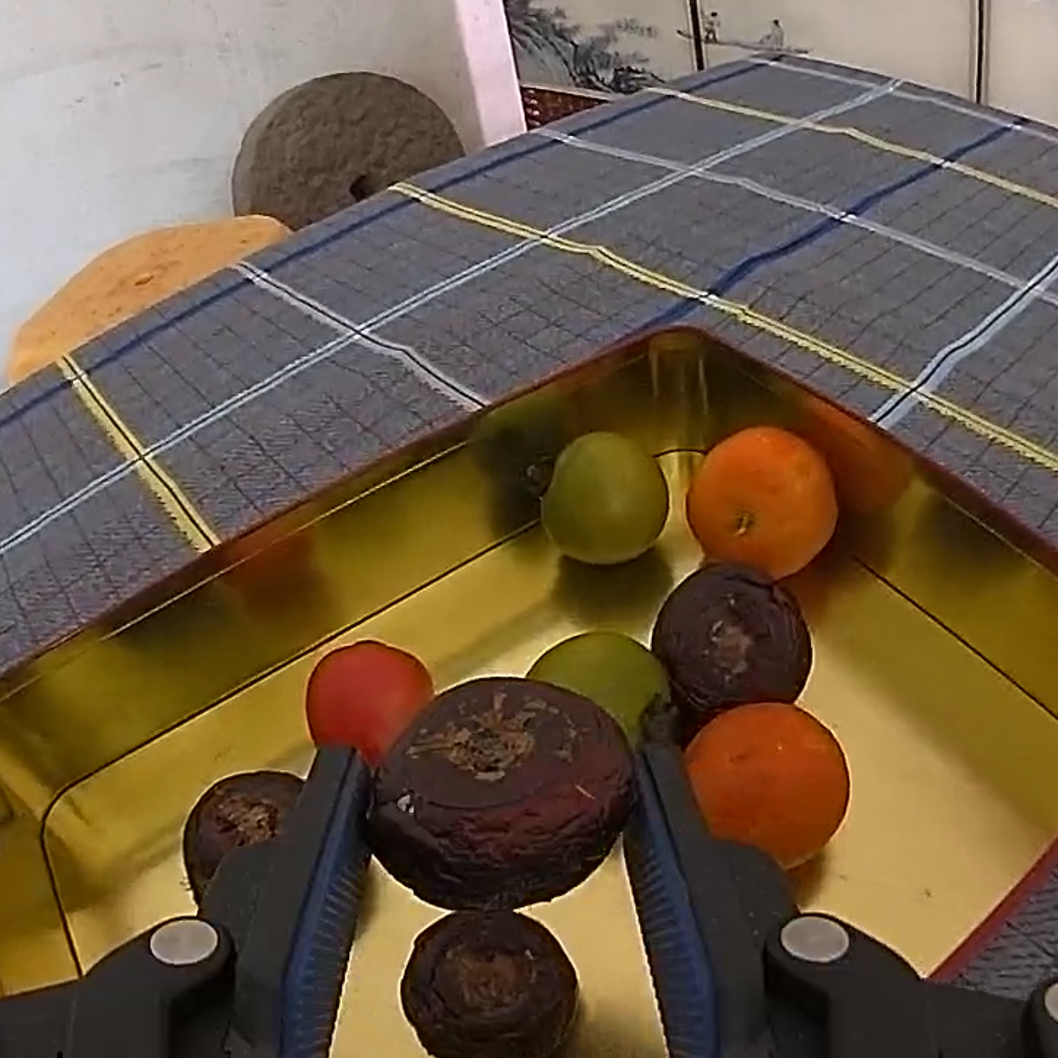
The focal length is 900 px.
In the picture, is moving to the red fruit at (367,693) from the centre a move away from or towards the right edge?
away from

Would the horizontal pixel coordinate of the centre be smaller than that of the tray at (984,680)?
yes

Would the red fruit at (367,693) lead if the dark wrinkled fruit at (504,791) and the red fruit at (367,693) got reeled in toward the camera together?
no

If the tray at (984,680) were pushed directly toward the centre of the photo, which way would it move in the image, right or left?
left

